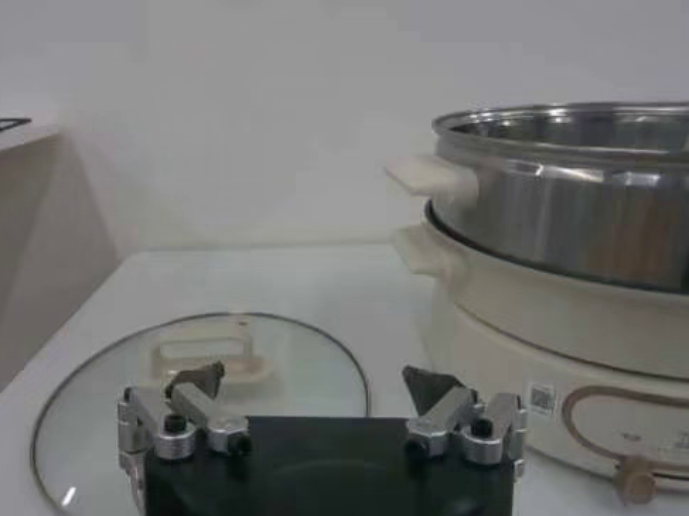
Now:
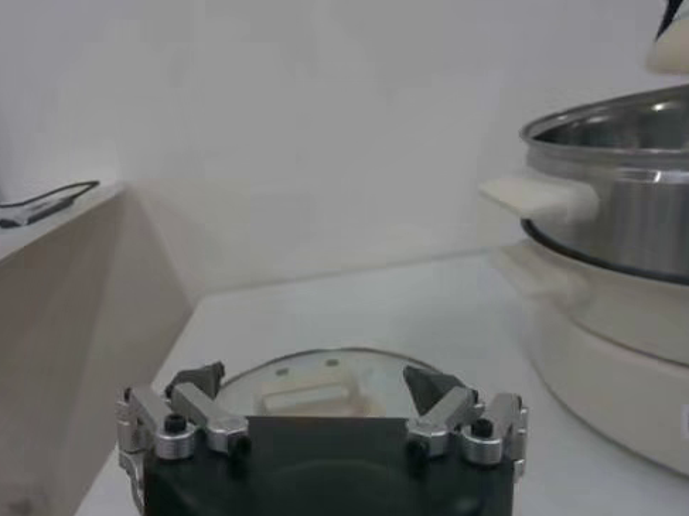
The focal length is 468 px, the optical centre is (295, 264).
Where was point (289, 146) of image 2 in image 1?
[233, 111]
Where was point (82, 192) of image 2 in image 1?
[8, 127]
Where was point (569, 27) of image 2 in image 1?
[511, 34]
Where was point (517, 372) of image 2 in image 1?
[409, 349]
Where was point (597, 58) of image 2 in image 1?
[533, 69]
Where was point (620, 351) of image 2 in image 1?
[486, 330]
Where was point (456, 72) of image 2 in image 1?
[402, 62]
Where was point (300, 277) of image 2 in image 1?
[231, 245]
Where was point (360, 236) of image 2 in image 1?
[293, 211]
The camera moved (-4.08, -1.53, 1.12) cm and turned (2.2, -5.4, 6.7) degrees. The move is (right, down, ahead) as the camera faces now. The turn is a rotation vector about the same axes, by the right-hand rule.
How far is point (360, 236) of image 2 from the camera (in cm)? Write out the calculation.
Match in image 1: (293, 211)
Lens distortion: small
With the camera's turn undone = (293, 211) rotated by (-2.2, 5.4, -6.7) degrees = (332, 227)
Parallax in x = 332 - 360 = -28 px
Pixels from centre = 332 - 295 = 37 px
Depth = (focal length * move right - pixels from centre * move ahead) / parallax = (468 * (-4.08) - 37 * 1.12) / (-28) = (-1909.44 - 41.44) / (-28) = -1950.88 / (-28) = 69.7 cm
